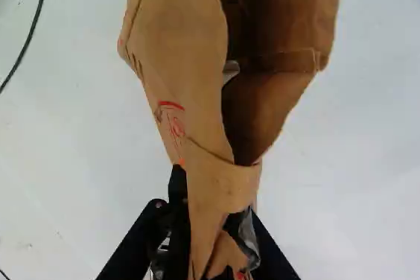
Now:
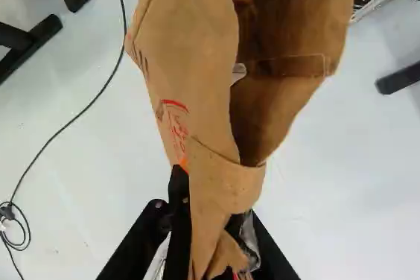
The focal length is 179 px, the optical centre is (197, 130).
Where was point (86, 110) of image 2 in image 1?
[16, 70]
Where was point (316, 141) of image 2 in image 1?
[340, 81]
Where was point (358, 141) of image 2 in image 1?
[396, 76]
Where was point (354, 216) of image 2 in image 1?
[381, 176]
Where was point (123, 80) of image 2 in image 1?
[57, 17]
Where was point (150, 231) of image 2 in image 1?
on the gripper
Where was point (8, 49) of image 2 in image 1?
out of view
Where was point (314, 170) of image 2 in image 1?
[335, 123]
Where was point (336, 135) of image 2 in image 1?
[368, 70]
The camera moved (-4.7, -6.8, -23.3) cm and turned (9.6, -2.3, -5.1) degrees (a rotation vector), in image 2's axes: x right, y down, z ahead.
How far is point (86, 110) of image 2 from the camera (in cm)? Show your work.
In image 1: (16, 70)
Lens distortion: too large to triangulate
Depth by eye: about 96.0 cm
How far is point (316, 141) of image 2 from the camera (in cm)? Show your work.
In image 1: (340, 81)
Lens distortion: small
With the camera's turn undone = (340, 81) rotated by (-9.6, 2.3, 5.1) degrees = (351, 124)
Parallax in x = 351 - 316 = 35 px
Pixels from centre = 351 - 197 = 154 px
Depth = (focal length * move right - pixels from centre * move ahead) / parallax = (179 * (-4.7) - 154 * (-23.3)) / 35 = (-841.3 - (-3588.2)) / 35 = 2746.9 / 35 = 78.5 cm
